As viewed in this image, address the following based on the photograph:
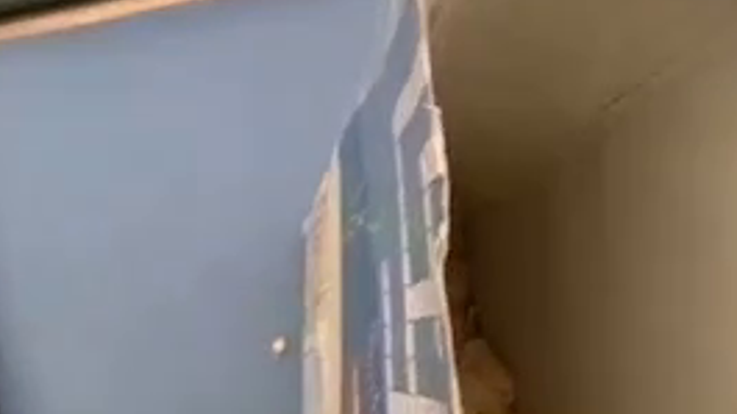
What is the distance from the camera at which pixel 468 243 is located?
36.1 cm

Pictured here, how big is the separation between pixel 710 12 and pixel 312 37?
0.856 ft

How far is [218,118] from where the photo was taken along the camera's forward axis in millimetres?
391

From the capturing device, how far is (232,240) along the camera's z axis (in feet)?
1.253

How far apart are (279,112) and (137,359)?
0.121 meters

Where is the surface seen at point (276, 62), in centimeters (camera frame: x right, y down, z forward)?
(-3.9, -6.1, 40.0)

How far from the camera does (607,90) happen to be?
0.686ft

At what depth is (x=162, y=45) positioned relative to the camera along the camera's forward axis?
0.394 metres

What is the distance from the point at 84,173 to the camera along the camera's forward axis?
1.242ft

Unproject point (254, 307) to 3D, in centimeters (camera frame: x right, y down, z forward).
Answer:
(-4.8, 4.3, 37.8)

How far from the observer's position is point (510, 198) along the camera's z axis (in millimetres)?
310

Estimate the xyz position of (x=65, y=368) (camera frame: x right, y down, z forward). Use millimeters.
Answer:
(-123, 66, 362)

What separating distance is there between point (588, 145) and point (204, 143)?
0.194 m

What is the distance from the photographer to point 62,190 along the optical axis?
1.234 feet

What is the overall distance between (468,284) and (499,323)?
30mm

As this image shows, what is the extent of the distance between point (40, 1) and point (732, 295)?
0.313m

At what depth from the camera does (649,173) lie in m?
0.208

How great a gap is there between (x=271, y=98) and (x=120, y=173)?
0.233 feet
